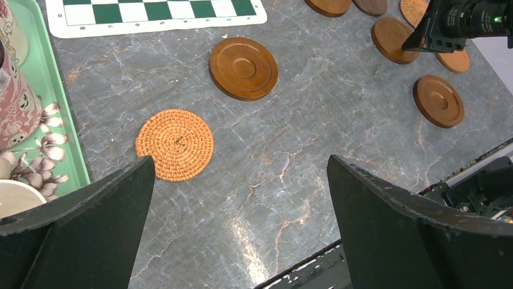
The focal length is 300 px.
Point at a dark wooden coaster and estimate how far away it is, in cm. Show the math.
Pixel: (242, 65)
Edge pixels: (210, 58), (276, 80)
Apparent size = √((276 - 210)² + (80 - 58)²) = 70 px
Physical size ≈ 10.7 cm
Depth = focal length × physical size / apparent size = 300 × 10.7 / 70 = 45.9 cm
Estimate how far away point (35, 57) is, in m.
0.381
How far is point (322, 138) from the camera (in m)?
0.467
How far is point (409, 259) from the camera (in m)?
0.077
